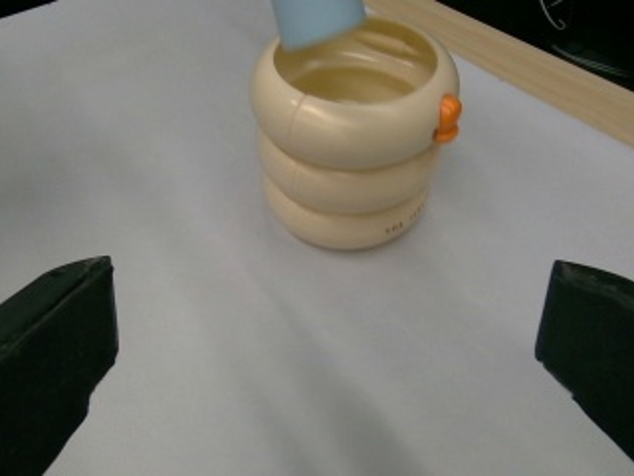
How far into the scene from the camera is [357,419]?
203 mm

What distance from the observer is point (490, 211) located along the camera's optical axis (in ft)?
0.914

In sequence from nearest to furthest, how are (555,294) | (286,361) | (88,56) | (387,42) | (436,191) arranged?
(555,294), (286,361), (387,42), (436,191), (88,56)

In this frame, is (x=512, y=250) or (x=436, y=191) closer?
(x=512, y=250)

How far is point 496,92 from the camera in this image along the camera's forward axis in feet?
1.152

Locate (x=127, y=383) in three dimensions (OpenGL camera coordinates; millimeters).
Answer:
(-96, -74, -211)

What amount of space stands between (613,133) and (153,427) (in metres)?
0.384

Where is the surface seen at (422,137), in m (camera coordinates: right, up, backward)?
(0.047, 0.045, -0.197)

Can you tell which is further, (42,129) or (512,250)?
(42,129)

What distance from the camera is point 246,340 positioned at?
22.5cm

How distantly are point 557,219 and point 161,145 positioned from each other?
27.4 centimetres

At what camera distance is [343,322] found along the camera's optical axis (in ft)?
0.762

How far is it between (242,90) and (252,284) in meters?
0.188

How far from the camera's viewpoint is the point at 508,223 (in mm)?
273

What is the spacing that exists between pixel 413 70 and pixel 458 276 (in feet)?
0.386

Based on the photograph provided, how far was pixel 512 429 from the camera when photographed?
0.660 feet

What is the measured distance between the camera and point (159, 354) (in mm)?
220
